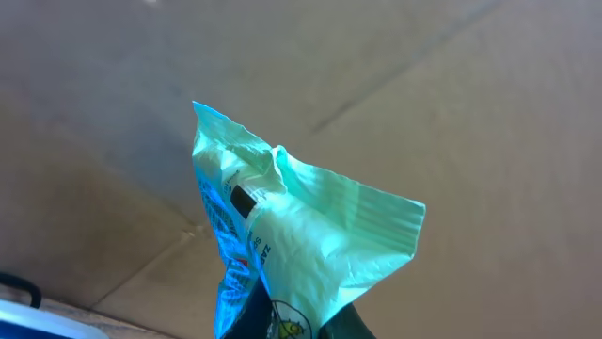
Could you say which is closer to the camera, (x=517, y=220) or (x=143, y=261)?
(x=143, y=261)

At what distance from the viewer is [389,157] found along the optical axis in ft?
0.63

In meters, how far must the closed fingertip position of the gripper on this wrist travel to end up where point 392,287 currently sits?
0.22

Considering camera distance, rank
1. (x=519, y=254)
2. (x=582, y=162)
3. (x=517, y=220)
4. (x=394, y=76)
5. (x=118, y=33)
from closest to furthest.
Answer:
(x=118, y=33)
(x=394, y=76)
(x=582, y=162)
(x=517, y=220)
(x=519, y=254)

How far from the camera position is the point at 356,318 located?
0.203ft

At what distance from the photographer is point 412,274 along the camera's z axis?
0.27m

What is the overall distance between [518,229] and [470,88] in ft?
0.49

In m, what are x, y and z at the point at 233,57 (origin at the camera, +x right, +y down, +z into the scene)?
(-0.031, -0.052, 0.145)

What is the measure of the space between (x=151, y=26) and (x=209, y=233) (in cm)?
13.4

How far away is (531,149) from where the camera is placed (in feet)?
0.66

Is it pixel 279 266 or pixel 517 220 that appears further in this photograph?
pixel 517 220

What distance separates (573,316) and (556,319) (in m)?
0.02

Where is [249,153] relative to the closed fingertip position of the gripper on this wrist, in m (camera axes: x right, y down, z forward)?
(-0.015, -0.039, 0.004)

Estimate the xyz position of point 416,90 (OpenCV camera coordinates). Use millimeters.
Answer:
(65, -42, 167)

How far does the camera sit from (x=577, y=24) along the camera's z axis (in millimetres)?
156

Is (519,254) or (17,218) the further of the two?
(519,254)

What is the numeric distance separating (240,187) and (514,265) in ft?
0.99

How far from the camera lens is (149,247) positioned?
0.702 feet

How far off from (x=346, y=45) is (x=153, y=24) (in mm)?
88

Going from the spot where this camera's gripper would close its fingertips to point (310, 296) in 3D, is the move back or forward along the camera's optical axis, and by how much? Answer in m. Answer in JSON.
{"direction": "back", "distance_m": 0.026}

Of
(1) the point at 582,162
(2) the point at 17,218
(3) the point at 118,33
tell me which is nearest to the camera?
(3) the point at 118,33

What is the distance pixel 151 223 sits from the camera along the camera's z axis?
20.2cm

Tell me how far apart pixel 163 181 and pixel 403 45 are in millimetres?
154

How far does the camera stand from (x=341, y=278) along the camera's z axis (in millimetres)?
72

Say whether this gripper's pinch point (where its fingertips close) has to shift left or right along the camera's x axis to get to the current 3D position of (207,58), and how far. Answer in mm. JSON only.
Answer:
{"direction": "left", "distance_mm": 43}

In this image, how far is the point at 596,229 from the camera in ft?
0.84

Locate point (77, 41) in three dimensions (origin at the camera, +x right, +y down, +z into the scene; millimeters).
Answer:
(-97, -55, 133)
